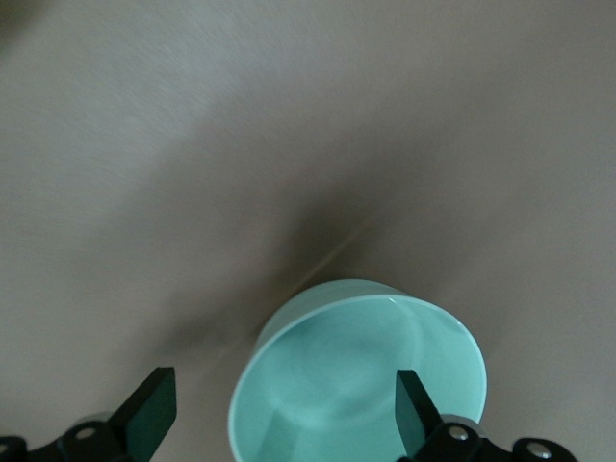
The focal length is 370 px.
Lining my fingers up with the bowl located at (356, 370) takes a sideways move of 36 mm right.
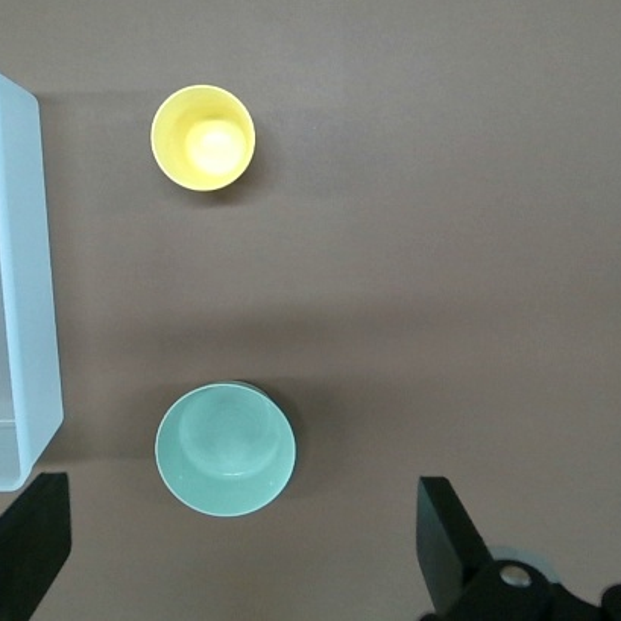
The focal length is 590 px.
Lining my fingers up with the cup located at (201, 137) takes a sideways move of 61 mm left.
